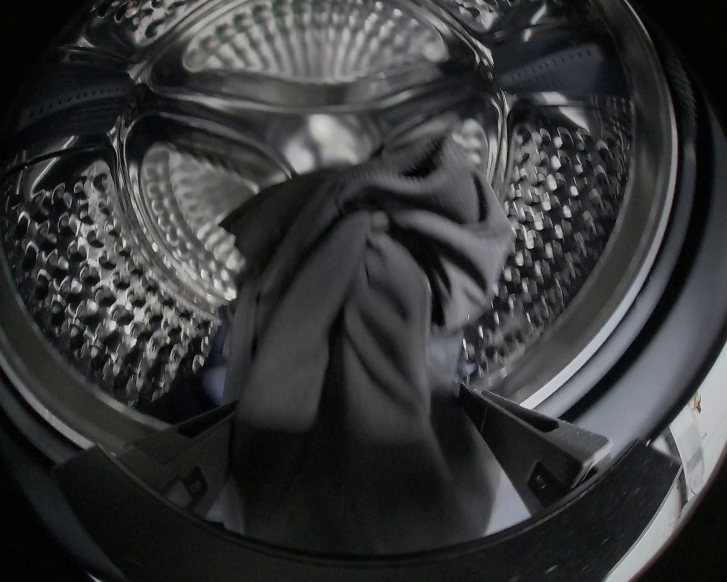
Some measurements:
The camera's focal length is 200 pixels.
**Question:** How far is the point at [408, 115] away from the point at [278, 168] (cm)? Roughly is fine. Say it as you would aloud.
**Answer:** fourteen centimetres

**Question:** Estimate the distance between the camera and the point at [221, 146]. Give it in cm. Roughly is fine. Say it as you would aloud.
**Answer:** fourteen centimetres

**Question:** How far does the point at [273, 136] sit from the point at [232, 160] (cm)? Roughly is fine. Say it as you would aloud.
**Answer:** five centimetres

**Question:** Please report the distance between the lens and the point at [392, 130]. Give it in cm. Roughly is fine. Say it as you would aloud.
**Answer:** sixteen centimetres

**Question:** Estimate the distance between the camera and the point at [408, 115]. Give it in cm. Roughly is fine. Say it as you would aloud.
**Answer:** fifteen centimetres

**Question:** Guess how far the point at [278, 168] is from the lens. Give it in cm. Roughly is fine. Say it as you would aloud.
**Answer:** sixteen centimetres

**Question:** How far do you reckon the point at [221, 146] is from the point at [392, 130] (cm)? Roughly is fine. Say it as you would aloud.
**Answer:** seventeen centimetres

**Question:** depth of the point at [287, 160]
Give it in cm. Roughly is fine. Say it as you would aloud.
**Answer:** sixteen centimetres

